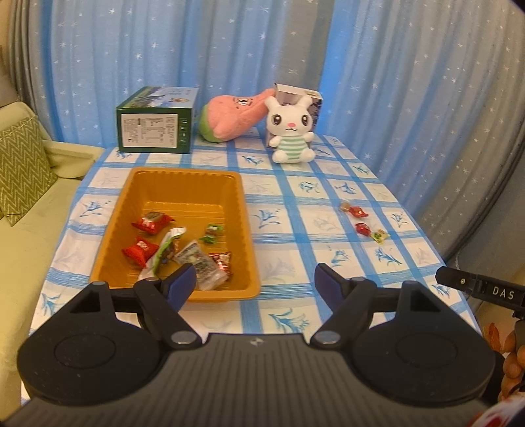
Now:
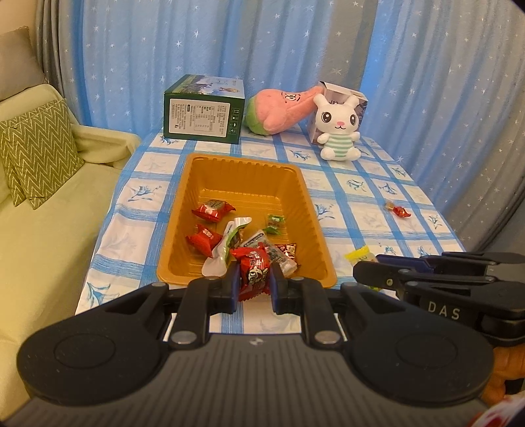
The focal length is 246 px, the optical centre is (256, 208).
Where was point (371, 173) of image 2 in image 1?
[328, 174]
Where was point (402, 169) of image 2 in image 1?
[365, 167]
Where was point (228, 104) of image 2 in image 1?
[176, 115]
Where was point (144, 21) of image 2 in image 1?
[107, 35]
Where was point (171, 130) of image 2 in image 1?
[125, 145]
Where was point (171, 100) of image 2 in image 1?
[122, 115]
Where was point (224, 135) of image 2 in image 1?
[174, 145]
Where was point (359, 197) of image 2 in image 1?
[311, 200]
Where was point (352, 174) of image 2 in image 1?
[307, 175]
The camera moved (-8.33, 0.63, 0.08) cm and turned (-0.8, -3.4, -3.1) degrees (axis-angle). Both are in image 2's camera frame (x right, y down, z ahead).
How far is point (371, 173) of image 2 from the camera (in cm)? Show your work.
Same point in image 1: (328, 174)
Lens distortion: too large to triangulate
Depth: about 64.5 cm
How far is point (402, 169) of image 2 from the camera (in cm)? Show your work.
Same point in image 1: (365, 167)
Lens distortion: too large to triangulate
Depth: about 71.9 cm
